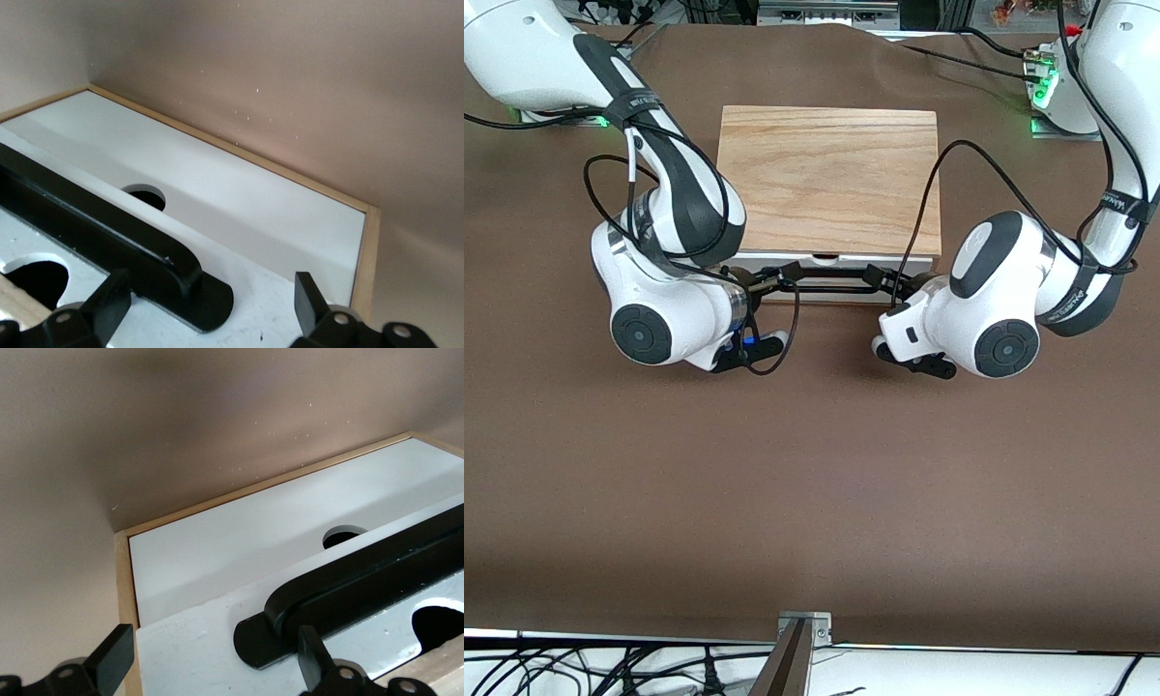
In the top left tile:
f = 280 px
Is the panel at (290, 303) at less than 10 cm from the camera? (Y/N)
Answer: N
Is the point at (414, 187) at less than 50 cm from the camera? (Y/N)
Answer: Y
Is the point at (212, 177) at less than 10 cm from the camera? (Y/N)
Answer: N
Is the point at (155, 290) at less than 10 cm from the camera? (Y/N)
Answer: N
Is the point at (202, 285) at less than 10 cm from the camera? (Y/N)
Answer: N
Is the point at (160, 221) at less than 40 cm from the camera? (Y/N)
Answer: Y
